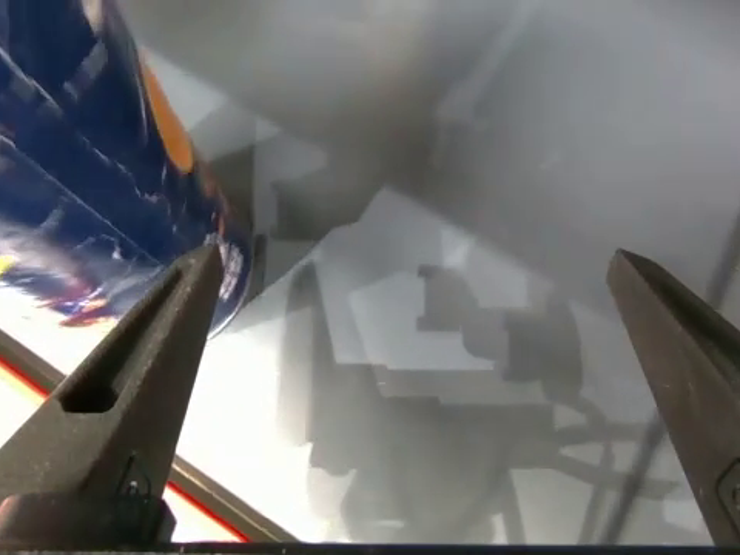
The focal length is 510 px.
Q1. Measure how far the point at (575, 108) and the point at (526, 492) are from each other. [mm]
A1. Roughly 163 millimeters

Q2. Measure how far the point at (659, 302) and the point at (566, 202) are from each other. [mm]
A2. Roughly 122 millimeters

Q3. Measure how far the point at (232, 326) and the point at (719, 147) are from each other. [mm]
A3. Roughly 221 millimeters

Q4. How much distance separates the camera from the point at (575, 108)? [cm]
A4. Roughly 22.6 centimeters

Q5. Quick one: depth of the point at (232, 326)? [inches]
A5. Roughly 7.6 inches

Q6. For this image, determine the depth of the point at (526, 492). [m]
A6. Roughly 0.173 meters

